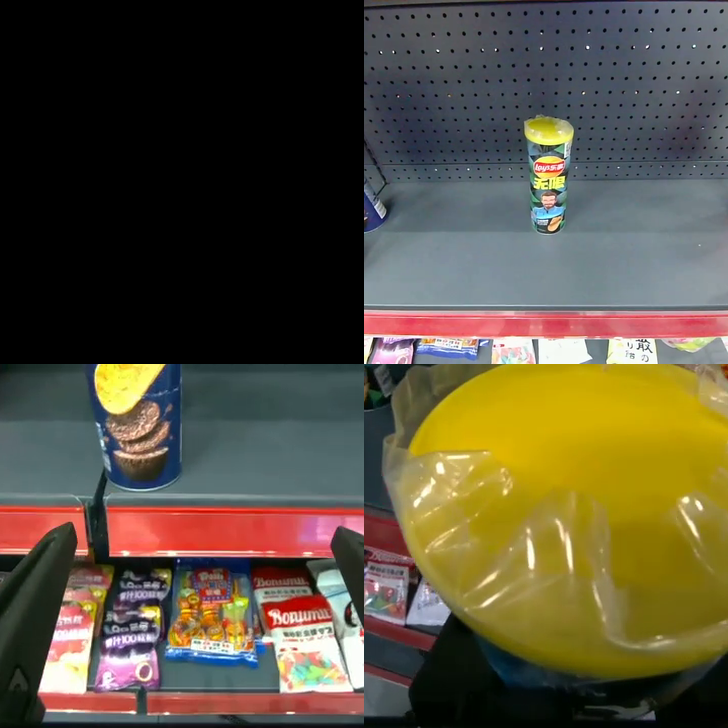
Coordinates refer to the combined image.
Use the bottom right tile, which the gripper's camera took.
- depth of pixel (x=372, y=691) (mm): 1044
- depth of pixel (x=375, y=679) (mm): 1059
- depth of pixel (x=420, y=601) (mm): 694
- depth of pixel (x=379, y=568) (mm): 719
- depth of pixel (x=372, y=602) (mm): 704
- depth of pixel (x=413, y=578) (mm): 718
